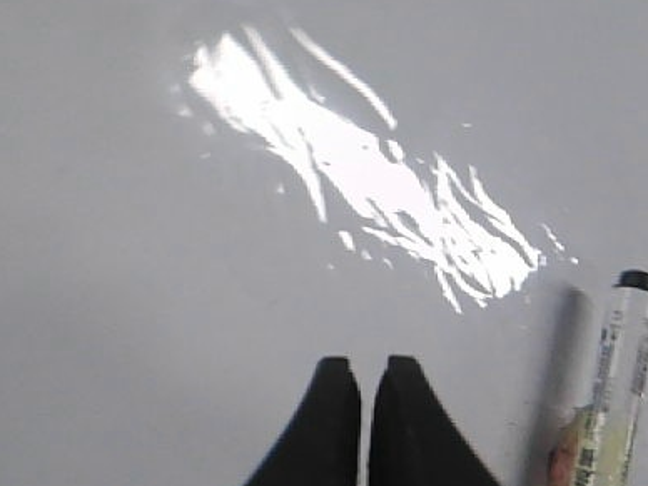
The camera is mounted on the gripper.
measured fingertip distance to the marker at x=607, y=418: 17.8 cm
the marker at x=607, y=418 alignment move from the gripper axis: 7.9 cm to the right, then 9.5 cm down
